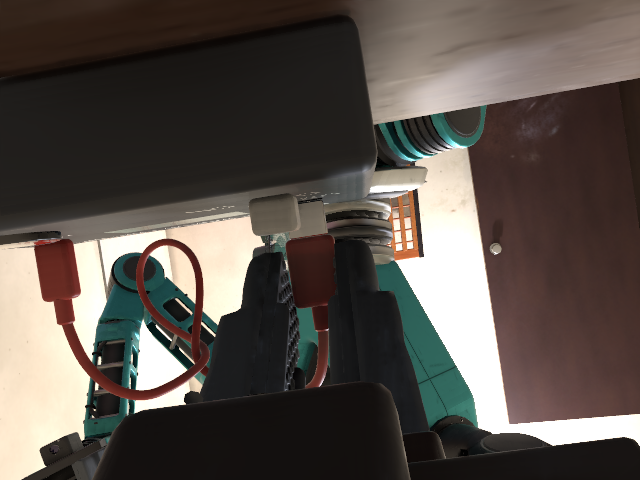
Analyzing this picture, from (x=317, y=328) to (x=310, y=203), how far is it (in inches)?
1.55

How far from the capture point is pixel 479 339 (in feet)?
9.515

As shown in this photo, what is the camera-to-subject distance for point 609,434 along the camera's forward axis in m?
2.833

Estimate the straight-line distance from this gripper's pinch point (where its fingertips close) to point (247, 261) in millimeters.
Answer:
2921

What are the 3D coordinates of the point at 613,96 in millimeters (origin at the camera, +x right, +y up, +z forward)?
(1546, 756, 2649)

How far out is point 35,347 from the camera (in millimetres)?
1828

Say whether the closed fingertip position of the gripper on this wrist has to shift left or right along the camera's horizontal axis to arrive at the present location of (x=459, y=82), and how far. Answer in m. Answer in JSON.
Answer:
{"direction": "right", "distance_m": 0.050}

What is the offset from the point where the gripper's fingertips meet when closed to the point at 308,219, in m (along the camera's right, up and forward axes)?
(-0.002, 0.020, 0.000)

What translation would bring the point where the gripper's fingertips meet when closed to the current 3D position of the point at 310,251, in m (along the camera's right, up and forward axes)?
(-0.002, 0.010, -0.002)

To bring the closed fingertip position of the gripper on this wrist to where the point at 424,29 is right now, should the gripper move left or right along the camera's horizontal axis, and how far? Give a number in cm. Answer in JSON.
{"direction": "right", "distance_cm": 2.7}

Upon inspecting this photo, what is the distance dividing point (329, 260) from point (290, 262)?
0.040ft

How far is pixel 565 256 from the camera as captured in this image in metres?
2.715

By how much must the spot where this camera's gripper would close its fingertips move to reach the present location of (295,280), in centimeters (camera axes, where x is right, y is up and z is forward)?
(-0.6, 0.1, -0.1)

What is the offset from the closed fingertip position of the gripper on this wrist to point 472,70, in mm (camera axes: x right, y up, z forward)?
(51, 69, 6)

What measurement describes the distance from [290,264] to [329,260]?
1.2 centimetres

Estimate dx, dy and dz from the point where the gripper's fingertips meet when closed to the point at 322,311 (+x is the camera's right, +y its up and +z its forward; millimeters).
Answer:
(2, -8, 0)

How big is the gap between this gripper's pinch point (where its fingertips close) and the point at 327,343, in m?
0.020

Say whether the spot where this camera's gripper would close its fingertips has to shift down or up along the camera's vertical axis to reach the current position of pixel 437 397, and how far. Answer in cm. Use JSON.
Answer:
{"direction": "down", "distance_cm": 15.1}

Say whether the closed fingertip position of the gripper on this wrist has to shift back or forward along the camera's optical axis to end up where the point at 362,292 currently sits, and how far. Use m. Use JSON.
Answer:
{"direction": "back", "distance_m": 0.034}

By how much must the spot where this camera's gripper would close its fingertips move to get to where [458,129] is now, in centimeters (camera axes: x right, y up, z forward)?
(14.0, 12.4, 34.4)
